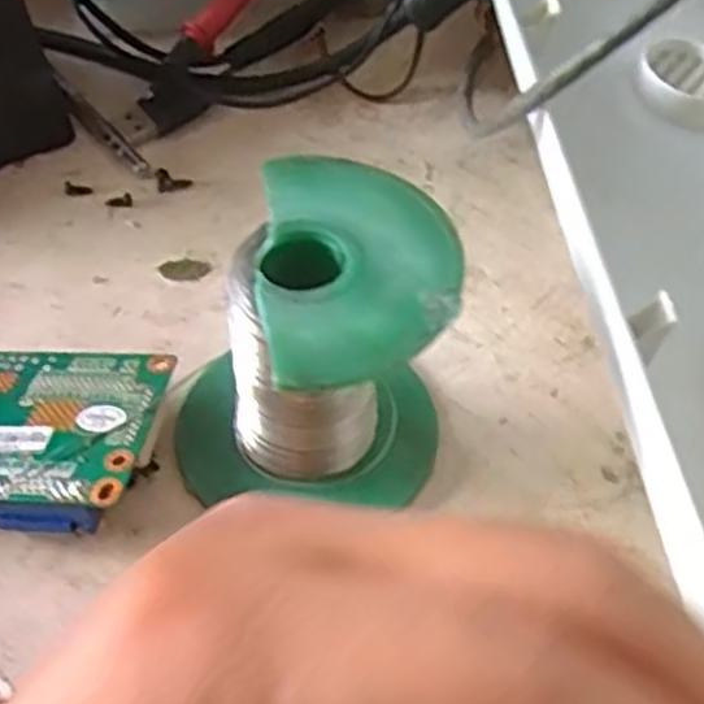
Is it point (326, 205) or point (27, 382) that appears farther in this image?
point (27, 382)

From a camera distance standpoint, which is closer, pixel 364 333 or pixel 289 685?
pixel 289 685

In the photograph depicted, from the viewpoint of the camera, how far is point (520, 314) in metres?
0.287

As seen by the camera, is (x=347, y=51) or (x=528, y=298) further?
(x=347, y=51)

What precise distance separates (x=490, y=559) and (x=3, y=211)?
244 mm

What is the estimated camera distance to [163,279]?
291 mm

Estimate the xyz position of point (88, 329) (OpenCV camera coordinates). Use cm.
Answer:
(-7.7, -0.6, 28.2)

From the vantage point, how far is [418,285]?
204 millimetres

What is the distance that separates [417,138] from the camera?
1.110 ft

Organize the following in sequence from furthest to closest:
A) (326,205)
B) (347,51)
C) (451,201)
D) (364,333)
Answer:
(347,51) → (451,201) → (326,205) → (364,333)

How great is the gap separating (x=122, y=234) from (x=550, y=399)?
0.467 feet

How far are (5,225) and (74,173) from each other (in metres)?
0.029

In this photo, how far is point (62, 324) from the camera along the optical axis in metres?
0.281

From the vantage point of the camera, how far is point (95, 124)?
33.0 cm

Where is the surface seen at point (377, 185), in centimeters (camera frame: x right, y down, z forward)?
(0.6, -3.9, 22.8)

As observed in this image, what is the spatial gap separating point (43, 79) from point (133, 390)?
12.7cm

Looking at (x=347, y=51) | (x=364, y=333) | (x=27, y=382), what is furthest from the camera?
(x=347, y=51)

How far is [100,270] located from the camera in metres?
0.293

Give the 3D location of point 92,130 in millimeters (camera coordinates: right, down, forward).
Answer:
(-87, -74, 329)

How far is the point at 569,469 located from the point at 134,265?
14.4 centimetres

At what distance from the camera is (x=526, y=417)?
26.3 cm

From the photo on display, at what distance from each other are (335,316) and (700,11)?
0.175 metres

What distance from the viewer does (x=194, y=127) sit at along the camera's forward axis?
13.16 inches
